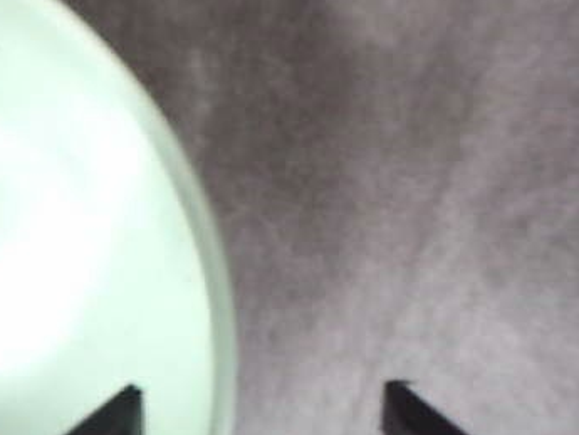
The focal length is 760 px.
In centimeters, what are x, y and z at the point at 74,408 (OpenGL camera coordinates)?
(-5.0, -4.4, -17.4)

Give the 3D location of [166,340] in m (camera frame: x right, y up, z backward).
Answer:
(-0.026, -0.026, -0.158)

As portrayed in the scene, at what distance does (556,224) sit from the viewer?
15.8 cm

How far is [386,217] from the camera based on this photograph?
0.16 meters

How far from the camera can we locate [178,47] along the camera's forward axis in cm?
16.2

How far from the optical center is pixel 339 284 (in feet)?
0.54

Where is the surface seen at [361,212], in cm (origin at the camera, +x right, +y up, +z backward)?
(1.5, 0.1, -16.2)

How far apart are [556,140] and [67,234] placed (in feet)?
0.35

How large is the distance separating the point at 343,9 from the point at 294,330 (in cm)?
6.9

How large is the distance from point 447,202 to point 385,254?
0.055ft

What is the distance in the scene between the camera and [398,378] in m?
0.16

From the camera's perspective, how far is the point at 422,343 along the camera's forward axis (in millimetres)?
163

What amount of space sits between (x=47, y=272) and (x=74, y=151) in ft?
0.10

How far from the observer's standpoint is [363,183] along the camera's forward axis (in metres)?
0.16

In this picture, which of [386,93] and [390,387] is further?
[386,93]

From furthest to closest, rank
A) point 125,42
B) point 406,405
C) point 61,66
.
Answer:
point 125,42, point 61,66, point 406,405

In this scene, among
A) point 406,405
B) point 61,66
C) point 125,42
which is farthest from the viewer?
point 125,42

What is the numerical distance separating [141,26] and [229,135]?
30 mm

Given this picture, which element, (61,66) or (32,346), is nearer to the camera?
(61,66)

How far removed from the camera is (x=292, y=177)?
16.3cm

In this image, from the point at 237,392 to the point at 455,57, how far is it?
0.09 metres

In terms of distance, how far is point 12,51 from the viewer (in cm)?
14.5

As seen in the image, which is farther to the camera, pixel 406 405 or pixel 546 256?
pixel 546 256
